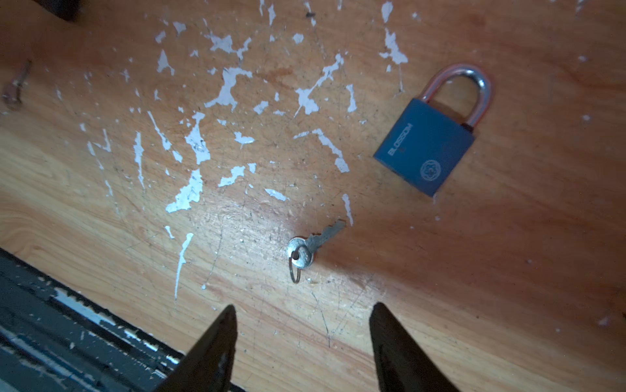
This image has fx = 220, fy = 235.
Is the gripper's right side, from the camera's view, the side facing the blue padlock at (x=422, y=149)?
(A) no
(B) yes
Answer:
B
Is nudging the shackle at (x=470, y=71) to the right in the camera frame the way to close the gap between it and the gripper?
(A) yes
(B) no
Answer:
B
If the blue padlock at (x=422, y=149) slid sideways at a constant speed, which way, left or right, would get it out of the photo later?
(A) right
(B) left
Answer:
B
